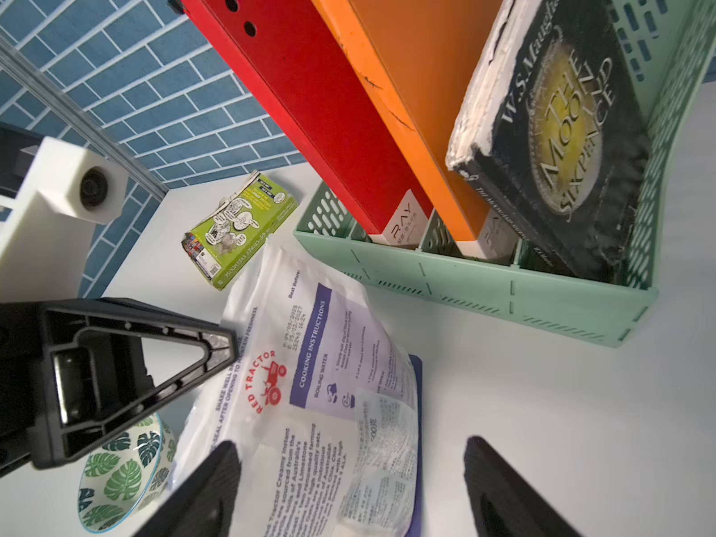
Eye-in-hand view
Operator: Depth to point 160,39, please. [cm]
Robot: Around 49.2 cm
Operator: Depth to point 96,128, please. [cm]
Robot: Around 66.8 cm
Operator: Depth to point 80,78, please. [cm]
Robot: Around 58.7 cm
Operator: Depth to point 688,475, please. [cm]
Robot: Around 21.6 cm
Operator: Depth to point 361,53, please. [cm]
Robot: Around 17.1 cm
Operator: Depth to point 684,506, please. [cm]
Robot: Around 20.9 cm
